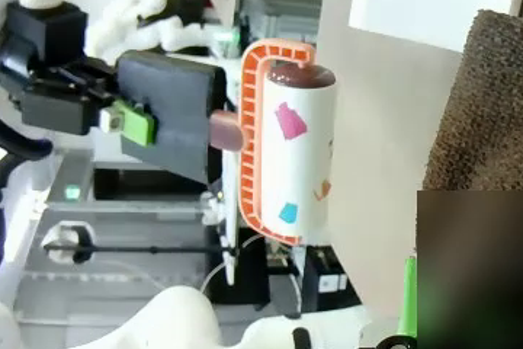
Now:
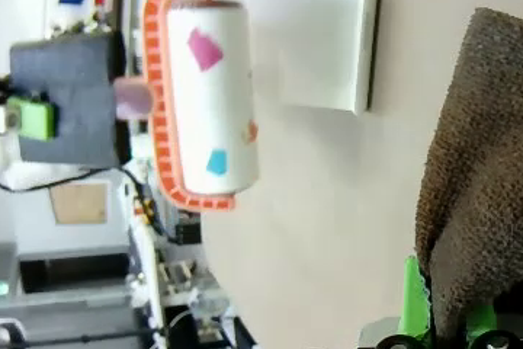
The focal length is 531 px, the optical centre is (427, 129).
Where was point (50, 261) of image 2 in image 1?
[124, 171]
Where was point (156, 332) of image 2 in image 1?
[226, 251]
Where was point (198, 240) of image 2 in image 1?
hidden
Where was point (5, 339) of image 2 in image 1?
[73, 241]
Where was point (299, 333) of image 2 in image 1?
[394, 268]
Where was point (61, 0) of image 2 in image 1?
out of view
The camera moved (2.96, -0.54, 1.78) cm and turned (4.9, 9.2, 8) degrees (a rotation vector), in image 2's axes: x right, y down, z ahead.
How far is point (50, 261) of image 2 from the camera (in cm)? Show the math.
Same point in image 1: (124, 171)
Lens distortion: too large to triangulate
Estimated depth ≈ 450.8 cm
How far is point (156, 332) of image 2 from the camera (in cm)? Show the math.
Same point in image 1: (226, 251)
Lens distortion: too large to triangulate
Estimated depth ≈ 189.0 cm
